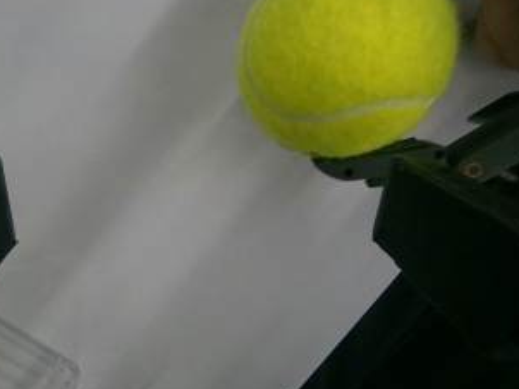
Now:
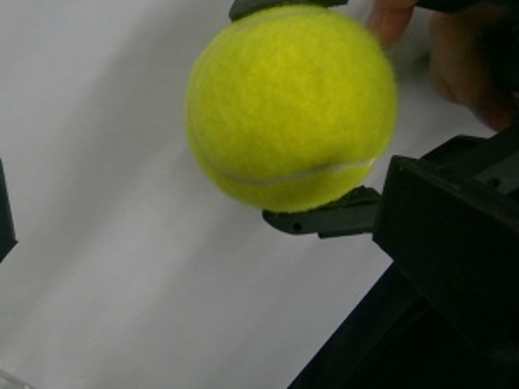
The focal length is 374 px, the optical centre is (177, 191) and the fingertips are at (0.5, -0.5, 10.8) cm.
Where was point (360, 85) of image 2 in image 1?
[425, 16]
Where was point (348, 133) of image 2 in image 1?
[411, 65]
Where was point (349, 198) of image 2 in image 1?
[403, 144]
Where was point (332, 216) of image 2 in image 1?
[385, 160]
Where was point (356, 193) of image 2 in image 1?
[408, 142]
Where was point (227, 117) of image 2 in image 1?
[289, 52]
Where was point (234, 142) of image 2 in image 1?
[295, 76]
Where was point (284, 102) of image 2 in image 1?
[349, 32]
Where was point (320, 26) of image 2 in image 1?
out of view
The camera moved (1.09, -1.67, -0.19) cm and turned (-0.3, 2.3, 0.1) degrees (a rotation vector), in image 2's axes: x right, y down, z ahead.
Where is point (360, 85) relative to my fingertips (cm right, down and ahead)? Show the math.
In image 1: (425, 16)
Lens distortion: small
Without the rotation = (425, 16) rotated by (0.3, -2.3, -0.1) degrees = (404, 18)
Parallax in y = 18 − 85 = -67 px
Pixels from centre = 18 − 191 = -173 px
Depth = (focal length × move down − pixels from centre × move ahead) / parallax = (374 × (-1.67) − (-173) × (-0.19)) / (-67) = (-624.58 − 32.87) / (-67) = -657.45 / (-67) = 9.8 cm
Right of the camera = (x − centre x) × depth / focal length = (360 − 177) × 9.8 / 374 = 4.8 cm
Down from the camera = (y − centre y) × depth / focal length = (85 − 191) × 9.8 / 374 = -2.8 cm
From the fingertips = (right, down, depth) − fingertips = (4.8, -2.8, 9.8) − (0.5, -0.5, 10.8) = (4.3, -2.3, -1.0) cm
Between the fingers? no
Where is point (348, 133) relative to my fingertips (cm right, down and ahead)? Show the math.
In image 1: (411, 65)
Lens distortion: small
Without the rotation = (411, 65) rotated by (0.3, -2.3, -0.1) degrees = (391, 65)
Parallax in y = 65 − 133 = -68 px
Pixels from centre = 65 − 191 = -126 px
Depth = (focal length × move down − pixels from centre × move ahead) / parallax = (374 × (-1.67) − (-126) × (-0.19)) / (-68) = (-624.58 − 23.94) / (-68) = -648.52 / (-68) = 9.5 cm
Right of the camera = (x − centre x) × depth / focal length = (348 − 177) × 9.5 / 374 = 4.3 cm
Down from the camera = (y − centre y) × depth / focal length = (133 − 191) × 9.5 / 374 = -1.5 cm
From the fingertips = (right, down, depth) − fingertips = (4.3, -1.5, 9.5) − (0.5, -0.5, 10.8) = (3.8, -1.0, -1.3) cm
Between the fingers? maybe
